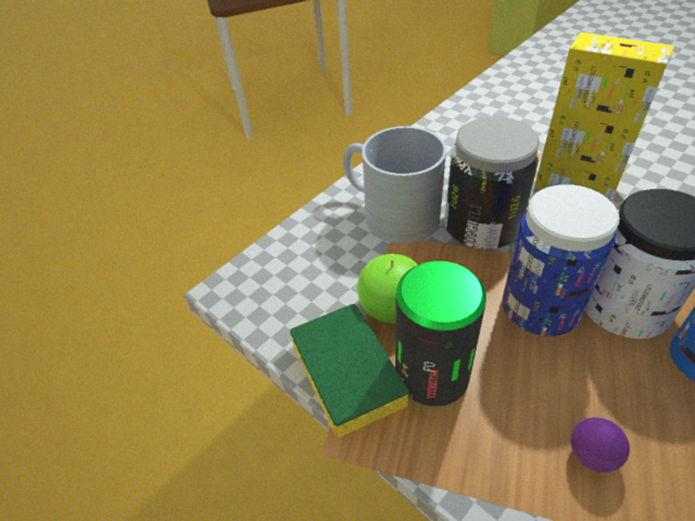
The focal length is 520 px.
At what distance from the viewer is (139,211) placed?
1.635m

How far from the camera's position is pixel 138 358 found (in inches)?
49.21

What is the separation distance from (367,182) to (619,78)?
0.261 meters

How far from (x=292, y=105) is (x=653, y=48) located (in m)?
1.637

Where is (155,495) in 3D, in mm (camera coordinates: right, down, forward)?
(-385, 473, 1024)

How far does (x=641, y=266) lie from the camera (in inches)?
16.84

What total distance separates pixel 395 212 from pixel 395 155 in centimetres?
8.5

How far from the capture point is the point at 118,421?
3.735 feet

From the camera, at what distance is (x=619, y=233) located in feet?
1.447

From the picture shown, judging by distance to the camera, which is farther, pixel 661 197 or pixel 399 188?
pixel 399 188

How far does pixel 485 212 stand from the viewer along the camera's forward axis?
21.03 inches

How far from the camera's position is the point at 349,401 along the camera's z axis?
1.425ft

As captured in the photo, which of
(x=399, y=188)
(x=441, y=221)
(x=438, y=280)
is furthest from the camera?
(x=441, y=221)

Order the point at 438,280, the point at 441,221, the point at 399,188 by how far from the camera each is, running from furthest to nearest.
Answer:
the point at 441,221
the point at 399,188
the point at 438,280

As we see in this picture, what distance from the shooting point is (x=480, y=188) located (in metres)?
0.515

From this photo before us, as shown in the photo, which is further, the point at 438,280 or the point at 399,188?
the point at 399,188

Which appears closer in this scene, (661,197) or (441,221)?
(661,197)

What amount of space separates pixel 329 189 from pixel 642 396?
0.406 metres

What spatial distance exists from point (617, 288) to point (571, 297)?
0.042 metres

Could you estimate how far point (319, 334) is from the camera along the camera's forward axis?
0.482 meters

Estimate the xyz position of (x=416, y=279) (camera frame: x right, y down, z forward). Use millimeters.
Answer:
(52, 14, 397)

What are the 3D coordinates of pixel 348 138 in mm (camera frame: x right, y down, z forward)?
(1, -432, 1832)

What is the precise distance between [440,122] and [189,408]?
2.706ft
